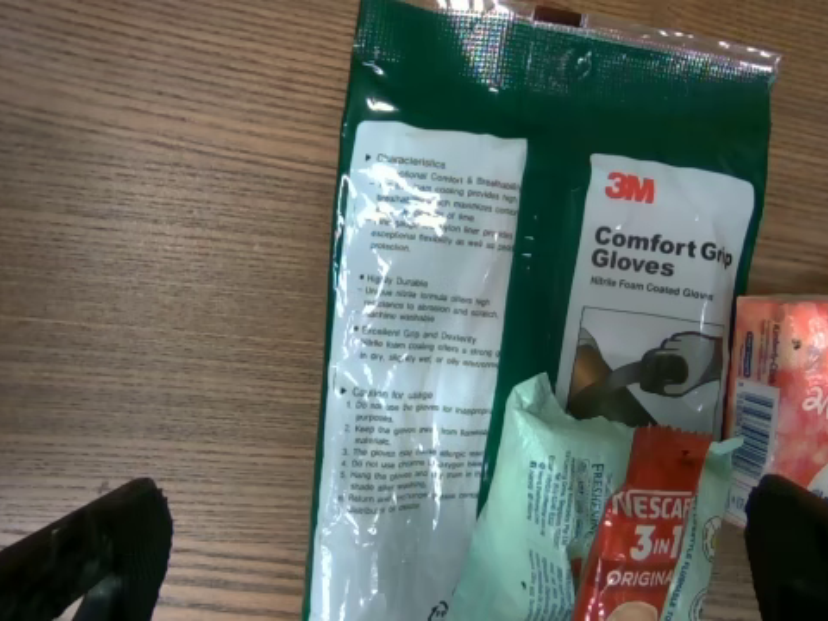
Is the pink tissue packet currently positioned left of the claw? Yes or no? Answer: No.
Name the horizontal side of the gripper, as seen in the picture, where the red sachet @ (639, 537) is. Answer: right
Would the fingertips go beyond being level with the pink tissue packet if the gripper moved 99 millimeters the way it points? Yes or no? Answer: Yes.
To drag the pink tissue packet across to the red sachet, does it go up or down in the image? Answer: down
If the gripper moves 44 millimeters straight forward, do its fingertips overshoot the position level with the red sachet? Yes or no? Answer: Yes.
